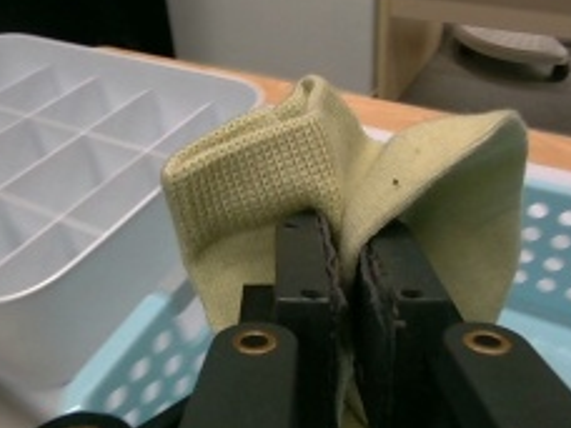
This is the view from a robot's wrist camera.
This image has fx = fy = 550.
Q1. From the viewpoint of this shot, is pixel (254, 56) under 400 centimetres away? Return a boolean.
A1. True

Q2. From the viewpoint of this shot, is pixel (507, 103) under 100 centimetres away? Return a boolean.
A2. False

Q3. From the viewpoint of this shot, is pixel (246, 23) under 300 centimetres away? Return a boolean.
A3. True

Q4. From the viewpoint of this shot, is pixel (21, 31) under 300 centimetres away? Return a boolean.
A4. True

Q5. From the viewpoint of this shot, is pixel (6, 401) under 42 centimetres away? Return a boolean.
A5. True

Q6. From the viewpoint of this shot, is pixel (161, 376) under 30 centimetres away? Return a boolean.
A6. True

